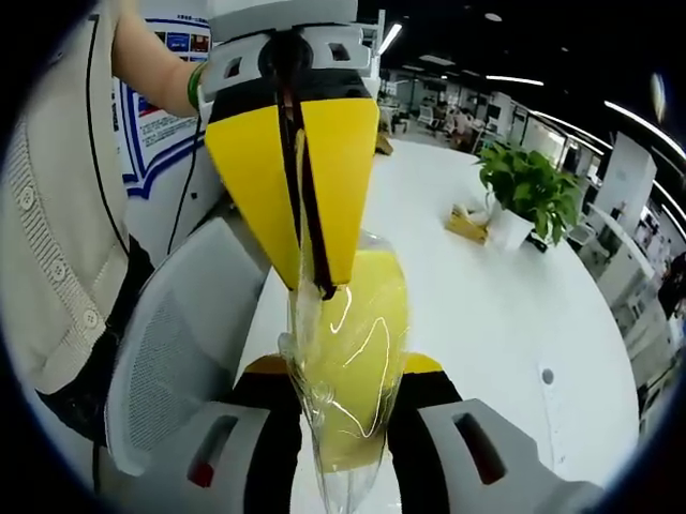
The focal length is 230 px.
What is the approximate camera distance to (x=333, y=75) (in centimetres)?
6.3

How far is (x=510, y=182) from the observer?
47.1cm

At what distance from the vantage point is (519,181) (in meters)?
0.44

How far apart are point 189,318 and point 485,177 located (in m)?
0.85

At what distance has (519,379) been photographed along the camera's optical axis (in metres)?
0.28

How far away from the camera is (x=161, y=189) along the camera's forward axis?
3.944 feet

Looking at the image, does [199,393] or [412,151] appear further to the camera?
[412,151]

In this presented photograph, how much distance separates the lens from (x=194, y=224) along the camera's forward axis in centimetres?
170.7

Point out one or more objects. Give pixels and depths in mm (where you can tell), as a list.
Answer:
- long white table (504,288): 461 mm
- grey mesh chair (182,353)
- clear plastic wrap (297,322)
- potted plant (527,182): 419 mm
- yellow silicone block (359,353)

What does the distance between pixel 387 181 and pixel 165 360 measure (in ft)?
2.94

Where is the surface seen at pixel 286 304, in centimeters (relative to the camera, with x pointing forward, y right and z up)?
(40.9, -10.9, -9.8)

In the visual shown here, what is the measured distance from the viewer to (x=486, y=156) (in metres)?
0.54

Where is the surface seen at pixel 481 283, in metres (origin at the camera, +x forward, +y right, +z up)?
(0.475, 0.334, -0.075)

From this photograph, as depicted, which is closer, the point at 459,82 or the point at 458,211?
the point at 458,211

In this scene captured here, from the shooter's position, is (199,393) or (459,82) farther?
(459,82)

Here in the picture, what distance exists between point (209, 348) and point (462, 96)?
251.67 inches

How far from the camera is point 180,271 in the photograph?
28.3 centimetres

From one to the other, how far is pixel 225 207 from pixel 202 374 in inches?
83.16
